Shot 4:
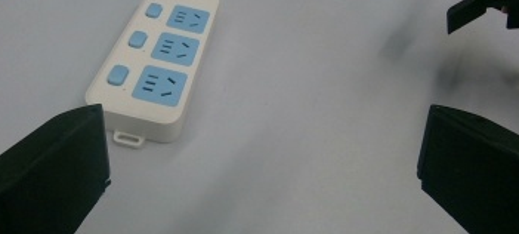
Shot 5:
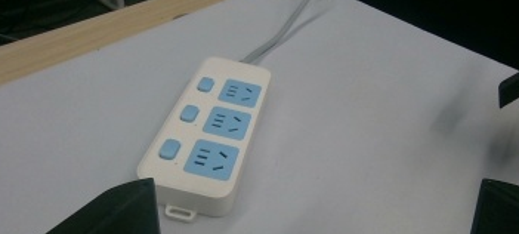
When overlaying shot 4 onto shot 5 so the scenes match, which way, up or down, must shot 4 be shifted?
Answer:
down
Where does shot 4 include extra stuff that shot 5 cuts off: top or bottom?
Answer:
bottom
